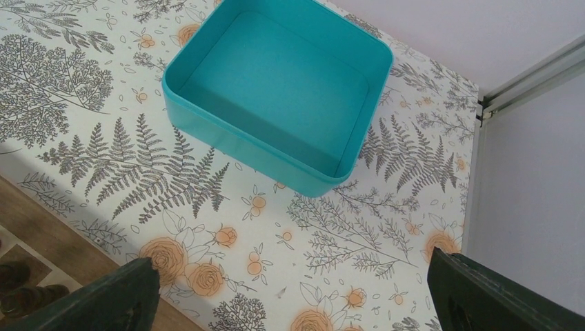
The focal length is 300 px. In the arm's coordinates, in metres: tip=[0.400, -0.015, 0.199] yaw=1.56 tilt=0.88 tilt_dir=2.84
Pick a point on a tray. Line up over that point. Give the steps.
Tray: at (276, 72)
Going straight down, the gripper lands at: (234, 282)
Gap right in the picture ≈ 0.029 m
Gap up in the picture ≈ 0.226 m
Picture right, in the arm's axes = (cos(yaw), sin(yaw)) = (cos(1.56), sin(1.56)) = (0.011, 1.000)
Picture up, in the arm's axes = (-sin(yaw), cos(yaw)) = (-1.000, 0.011)
Move = gap right * picture right + gap up * picture up = 0.029 * (0.011, 1.000) + 0.226 * (-1.000, 0.011) = (-0.226, 0.031) m
New position = tip + move = (0.400, -0.015) + (-0.226, 0.031) = (0.174, 0.016) m
Length of the move = sqrt((-0.226)^2 + 0.031^2) = 0.228 m
Already lined up (within 0.02 m)? 0.228 >= 0.02, so no
